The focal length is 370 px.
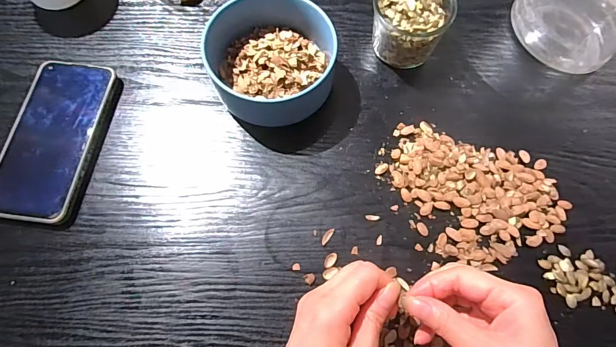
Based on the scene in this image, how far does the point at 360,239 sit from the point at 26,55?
39.5 cm

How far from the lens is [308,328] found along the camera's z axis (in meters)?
0.238

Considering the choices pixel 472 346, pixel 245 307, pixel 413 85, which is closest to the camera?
pixel 472 346

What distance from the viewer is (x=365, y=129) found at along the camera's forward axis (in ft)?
1.234

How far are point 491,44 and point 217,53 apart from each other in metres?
0.297

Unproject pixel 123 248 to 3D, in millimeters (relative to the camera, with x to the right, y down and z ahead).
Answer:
(-162, 66, 332)

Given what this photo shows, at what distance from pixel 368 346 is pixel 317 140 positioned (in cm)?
20.1

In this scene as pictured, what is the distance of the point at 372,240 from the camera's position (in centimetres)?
33.6

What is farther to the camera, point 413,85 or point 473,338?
point 413,85

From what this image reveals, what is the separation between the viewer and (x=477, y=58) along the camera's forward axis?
0.406 metres

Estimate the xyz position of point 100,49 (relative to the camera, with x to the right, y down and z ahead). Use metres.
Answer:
(-0.222, -0.133, 0.412)

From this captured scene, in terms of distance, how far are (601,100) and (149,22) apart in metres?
0.496

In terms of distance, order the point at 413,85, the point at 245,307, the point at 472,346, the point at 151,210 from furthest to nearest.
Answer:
1. the point at 413,85
2. the point at 151,210
3. the point at 245,307
4. the point at 472,346

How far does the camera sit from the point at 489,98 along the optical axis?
38.6cm

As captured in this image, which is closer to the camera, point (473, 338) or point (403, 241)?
point (473, 338)

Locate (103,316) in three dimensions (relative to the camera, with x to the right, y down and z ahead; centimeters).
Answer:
(-16.9, 11.9, 31.3)

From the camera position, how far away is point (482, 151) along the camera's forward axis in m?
0.361

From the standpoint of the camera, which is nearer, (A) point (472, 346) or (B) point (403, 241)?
(A) point (472, 346)

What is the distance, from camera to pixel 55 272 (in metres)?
0.325

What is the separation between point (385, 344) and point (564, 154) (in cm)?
25.8

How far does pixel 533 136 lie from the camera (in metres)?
0.371

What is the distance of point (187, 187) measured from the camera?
359 millimetres

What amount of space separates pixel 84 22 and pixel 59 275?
271 millimetres
